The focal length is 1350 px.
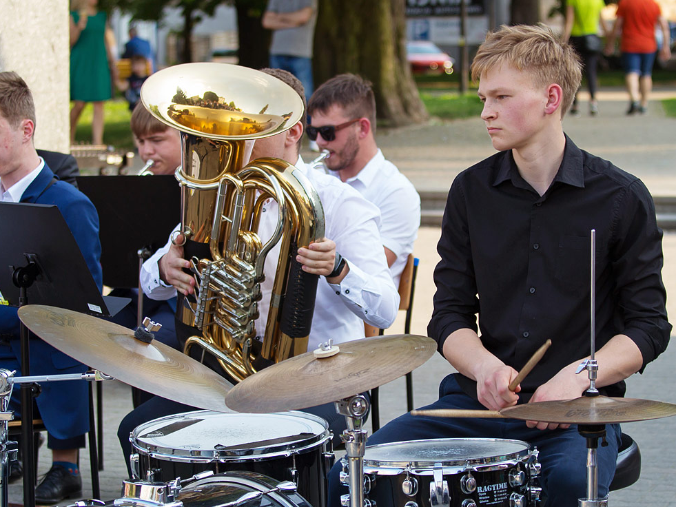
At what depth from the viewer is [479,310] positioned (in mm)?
3914

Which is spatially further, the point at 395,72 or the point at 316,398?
the point at 395,72

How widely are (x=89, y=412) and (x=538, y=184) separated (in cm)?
197

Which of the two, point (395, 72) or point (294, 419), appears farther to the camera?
point (395, 72)

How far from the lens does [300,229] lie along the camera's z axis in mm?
4132

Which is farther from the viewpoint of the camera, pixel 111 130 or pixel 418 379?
pixel 111 130

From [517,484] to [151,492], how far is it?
0.90 m

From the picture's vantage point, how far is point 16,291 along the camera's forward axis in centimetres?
440

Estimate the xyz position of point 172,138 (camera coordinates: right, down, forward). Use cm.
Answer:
(-76, -53, 617)

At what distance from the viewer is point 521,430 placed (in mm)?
3791

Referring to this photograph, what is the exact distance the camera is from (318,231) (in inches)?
163

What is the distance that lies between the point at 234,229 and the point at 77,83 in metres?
11.6

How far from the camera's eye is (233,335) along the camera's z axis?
423 cm

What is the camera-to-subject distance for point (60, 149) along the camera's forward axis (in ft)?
28.3

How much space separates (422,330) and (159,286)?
4.77 meters

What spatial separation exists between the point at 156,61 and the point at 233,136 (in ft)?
136

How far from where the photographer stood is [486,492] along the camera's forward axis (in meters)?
3.28

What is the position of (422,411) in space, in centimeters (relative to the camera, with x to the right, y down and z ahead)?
(23, 44, 375)

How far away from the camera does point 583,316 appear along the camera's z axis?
373 centimetres

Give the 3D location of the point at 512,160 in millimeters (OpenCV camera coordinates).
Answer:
(497, -264, 3868)

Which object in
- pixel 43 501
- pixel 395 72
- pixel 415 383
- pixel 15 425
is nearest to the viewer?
pixel 15 425

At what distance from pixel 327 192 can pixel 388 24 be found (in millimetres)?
14112

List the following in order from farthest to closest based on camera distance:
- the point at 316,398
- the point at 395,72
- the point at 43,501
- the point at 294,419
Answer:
the point at 395,72 > the point at 43,501 > the point at 294,419 > the point at 316,398
